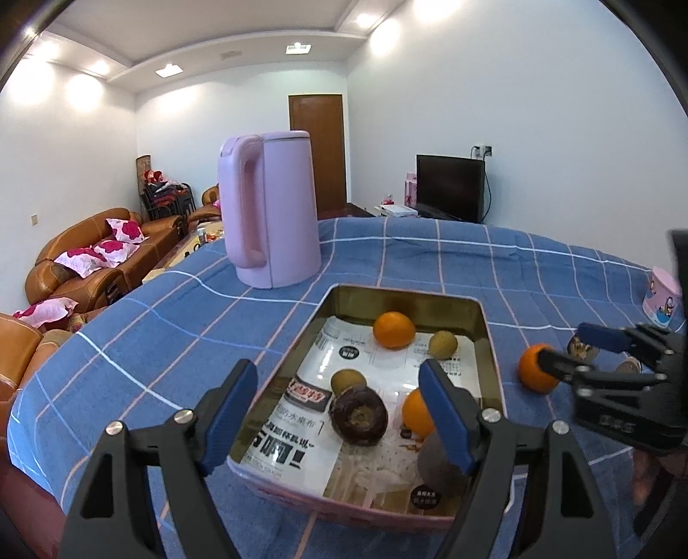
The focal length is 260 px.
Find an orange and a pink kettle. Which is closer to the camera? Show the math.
Orange: at (392, 329), depth ≈ 22.9 cm
Pink kettle: at (266, 171), depth ≈ 28.8 cm
Depths: 22.9 < 28.8
Answer: orange
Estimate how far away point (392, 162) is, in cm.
263.8
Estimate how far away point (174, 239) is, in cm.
257.4
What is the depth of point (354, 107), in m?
3.270
